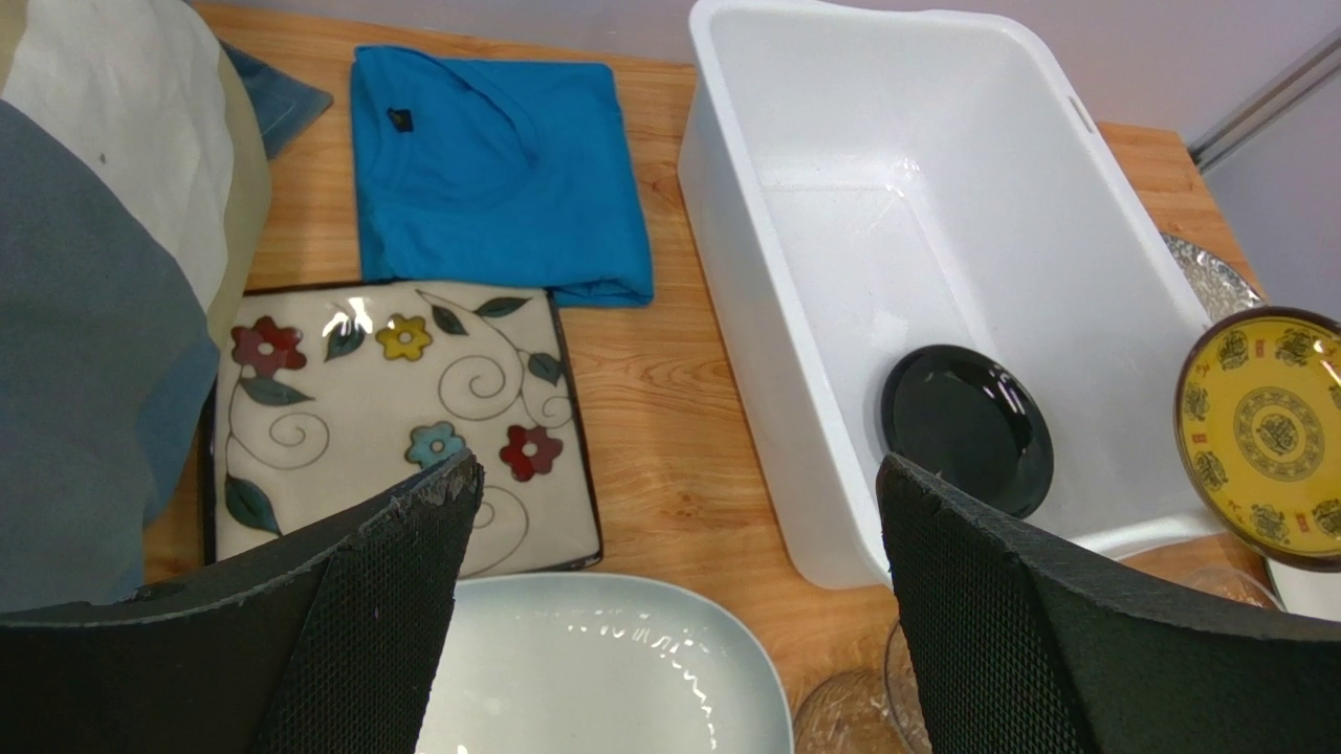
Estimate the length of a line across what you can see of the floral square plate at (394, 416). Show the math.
Real size ≈ 21.8 cm
Edges: (214, 420), (582, 434)
Apparent size = √((582 - 214)² + (434 - 420)²) = 368 px
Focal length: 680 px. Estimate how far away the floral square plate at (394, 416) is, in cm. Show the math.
Depth = focal length · real size / apparent size = 680 · 21.8 / 368 = 40.3 cm
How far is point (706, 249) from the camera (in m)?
0.528
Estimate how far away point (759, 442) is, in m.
0.479
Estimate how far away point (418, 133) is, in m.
0.520
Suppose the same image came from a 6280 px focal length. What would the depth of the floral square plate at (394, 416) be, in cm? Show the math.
Depth = focal length · real size / apparent size = 6280 · 21.8 / 368 = 372.0 cm
